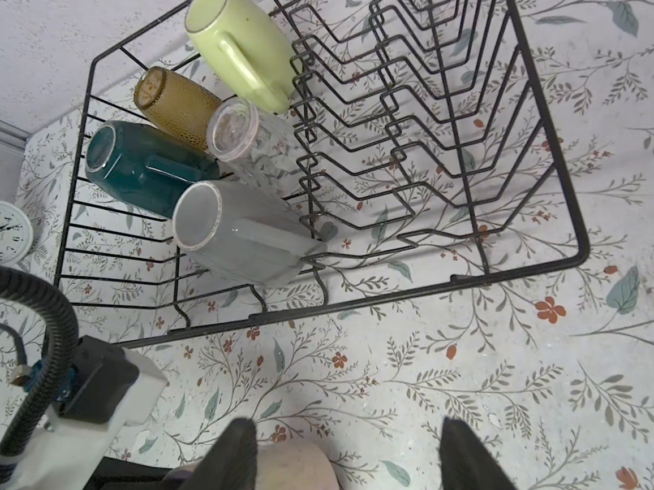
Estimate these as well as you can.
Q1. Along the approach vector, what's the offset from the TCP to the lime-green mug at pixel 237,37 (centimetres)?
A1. Around 33.2 cm.

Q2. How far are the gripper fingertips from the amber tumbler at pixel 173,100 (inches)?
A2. Around 16.4 in.

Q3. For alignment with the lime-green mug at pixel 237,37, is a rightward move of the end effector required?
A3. No.

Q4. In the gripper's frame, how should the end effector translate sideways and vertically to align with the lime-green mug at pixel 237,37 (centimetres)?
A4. Left: 10.8 cm / up: 7.8 cm.

